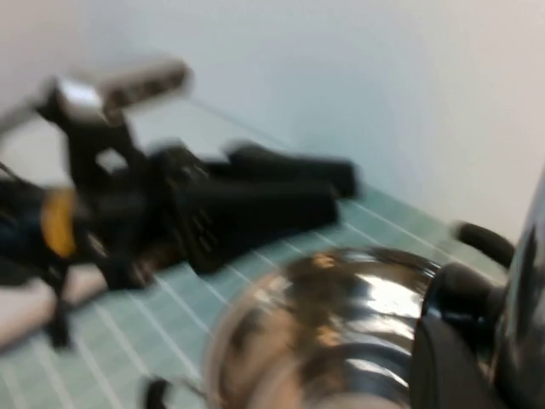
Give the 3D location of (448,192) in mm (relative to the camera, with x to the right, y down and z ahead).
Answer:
(234, -31, 685)

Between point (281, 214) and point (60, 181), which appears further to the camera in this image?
point (60, 181)

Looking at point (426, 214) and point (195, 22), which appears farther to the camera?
point (195, 22)

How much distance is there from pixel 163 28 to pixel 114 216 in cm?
80.1

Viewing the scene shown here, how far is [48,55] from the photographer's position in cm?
99.5

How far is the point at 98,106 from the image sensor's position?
0.848 feet

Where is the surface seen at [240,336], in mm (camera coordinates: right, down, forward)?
(-27, 109, 463)

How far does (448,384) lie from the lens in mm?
86

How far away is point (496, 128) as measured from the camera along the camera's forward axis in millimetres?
578

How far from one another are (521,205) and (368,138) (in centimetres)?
22.3

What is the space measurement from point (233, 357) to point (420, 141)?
1.257ft

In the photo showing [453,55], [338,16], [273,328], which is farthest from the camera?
[338,16]

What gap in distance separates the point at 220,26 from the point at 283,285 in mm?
518

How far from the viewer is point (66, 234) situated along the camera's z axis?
9.92 inches

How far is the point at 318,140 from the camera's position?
0.823 metres

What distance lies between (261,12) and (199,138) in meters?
0.240

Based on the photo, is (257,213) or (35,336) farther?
(35,336)

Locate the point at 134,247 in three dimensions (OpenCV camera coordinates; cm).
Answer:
(-6.7, 1.6, 25.5)

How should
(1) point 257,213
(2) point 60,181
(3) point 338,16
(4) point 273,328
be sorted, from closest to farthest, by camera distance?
(1) point 257,213, (4) point 273,328, (3) point 338,16, (2) point 60,181

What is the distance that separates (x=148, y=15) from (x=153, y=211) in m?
0.826

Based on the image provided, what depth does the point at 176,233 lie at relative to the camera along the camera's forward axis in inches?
10.04

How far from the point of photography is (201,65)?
942 mm

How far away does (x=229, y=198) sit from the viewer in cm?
24.0
